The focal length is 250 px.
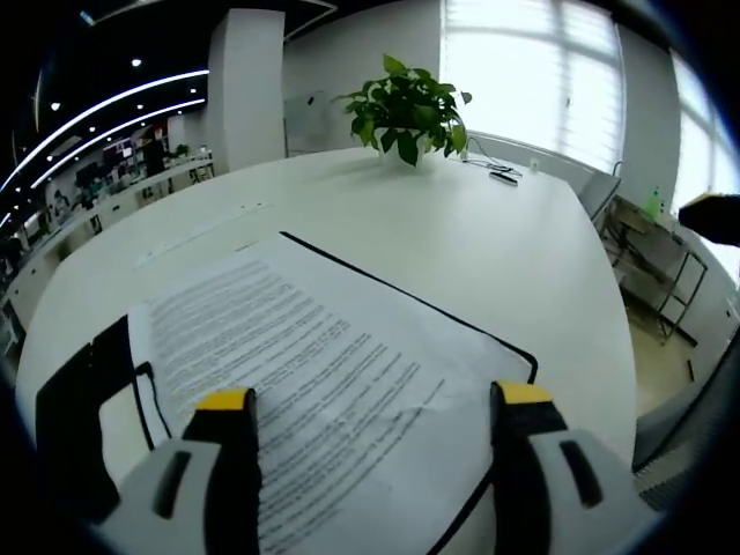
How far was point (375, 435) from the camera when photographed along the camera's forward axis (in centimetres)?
10.2

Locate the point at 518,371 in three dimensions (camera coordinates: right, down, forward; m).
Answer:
(0.093, 0.060, 0.126)

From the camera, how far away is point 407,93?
21.26 inches

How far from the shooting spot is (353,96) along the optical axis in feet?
1.930

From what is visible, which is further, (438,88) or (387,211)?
(438,88)

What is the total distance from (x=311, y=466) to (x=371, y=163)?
31.97 inches

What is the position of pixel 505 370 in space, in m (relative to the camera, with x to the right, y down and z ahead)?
(0.083, 0.058, 0.128)

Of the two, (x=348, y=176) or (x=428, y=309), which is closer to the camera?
(x=428, y=309)

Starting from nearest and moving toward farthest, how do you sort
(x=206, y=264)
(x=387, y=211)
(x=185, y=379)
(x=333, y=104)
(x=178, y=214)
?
1. (x=185, y=379)
2. (x=206, y=264)
3. (x=387, y=211)
4. (x=178, y=214)
5. (x=333, y=104)

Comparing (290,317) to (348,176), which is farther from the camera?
(348,176)

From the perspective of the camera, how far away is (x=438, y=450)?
0.304ft

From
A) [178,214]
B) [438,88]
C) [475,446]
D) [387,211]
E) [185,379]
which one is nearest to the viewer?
[475,446]

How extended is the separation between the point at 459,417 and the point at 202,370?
0.522 ft

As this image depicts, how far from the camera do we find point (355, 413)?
11.2cm

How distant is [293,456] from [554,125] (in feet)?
7.847

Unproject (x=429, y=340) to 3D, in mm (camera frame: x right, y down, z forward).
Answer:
(37, 41, 152)

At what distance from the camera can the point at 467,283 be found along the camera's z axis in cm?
22.0

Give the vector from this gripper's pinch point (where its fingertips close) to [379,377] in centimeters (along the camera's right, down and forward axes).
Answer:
(0.1, -0.2, 1.5)

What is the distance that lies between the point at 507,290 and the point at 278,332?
0.205 m

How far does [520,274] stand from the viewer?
0.235m

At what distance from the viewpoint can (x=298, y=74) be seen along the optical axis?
241.8 cm

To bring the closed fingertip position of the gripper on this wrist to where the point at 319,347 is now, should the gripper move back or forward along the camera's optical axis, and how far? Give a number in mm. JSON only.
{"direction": "forward", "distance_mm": 33}

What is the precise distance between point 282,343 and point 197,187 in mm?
806

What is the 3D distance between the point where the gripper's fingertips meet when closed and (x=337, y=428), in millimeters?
29

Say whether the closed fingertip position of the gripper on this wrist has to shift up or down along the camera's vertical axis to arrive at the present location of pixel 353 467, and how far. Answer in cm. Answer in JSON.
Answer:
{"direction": "down", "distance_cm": 2.9}

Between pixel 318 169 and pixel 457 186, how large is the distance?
0.415 meters

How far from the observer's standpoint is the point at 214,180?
69.8 centimetres
